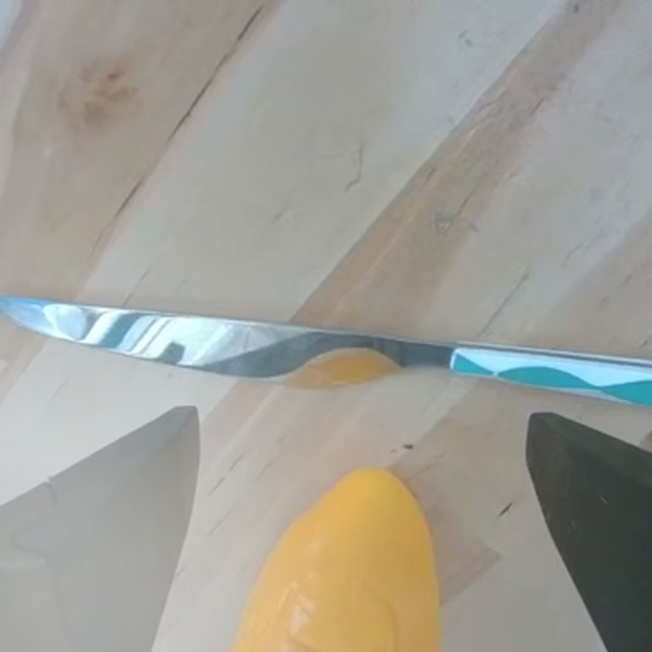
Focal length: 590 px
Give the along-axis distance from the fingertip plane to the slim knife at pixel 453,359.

It's 3.6 cm.

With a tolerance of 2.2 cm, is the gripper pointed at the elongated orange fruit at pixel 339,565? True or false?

false

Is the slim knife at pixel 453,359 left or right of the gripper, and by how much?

Roughly 2.4 cm right.

